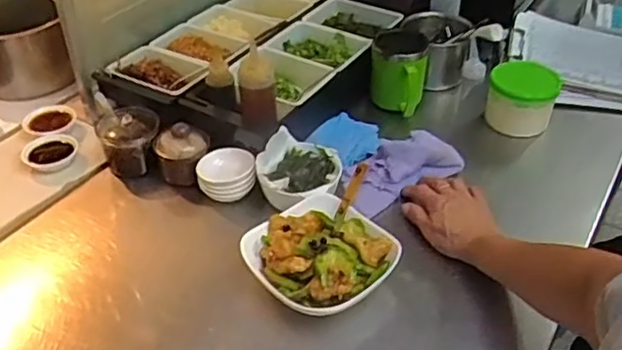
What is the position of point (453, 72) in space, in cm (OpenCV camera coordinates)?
(24.5, -17.6, 108.6)

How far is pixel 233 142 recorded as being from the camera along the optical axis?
0.848 m

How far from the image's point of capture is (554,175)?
0.903 metres

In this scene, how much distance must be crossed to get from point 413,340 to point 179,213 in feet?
1.117

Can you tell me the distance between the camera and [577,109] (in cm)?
99.5

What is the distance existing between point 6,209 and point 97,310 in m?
0.230

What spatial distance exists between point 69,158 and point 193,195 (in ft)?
0.633

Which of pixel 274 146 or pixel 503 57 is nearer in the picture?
pixel 274 146

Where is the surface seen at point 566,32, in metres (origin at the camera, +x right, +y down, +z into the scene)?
(0.468, -0.261, 1.158)

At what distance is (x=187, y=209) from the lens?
2.686ft

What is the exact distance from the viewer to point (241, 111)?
87.8 cm

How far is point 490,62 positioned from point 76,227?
0.756 m

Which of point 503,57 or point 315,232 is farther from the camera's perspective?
point 503,57

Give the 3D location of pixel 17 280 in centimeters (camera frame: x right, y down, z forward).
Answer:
(-33.2, 12.0, 71.4)

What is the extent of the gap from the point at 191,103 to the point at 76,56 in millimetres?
198

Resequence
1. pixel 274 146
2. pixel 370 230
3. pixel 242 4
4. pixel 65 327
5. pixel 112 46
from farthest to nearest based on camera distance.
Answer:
pixel 242 4
pixel 112 46
pixel 274 146
pixel 370 230
pixel 65 327

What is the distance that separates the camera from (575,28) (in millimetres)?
1167

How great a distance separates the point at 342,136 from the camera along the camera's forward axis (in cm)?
91.2

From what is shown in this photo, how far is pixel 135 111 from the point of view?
0.859m

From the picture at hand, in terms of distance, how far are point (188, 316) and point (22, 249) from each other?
23.0 centimetres

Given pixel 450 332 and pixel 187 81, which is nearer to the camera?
pixel 450 332

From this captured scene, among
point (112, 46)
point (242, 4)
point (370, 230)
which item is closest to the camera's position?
point (370, 230)

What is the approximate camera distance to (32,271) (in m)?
0.726
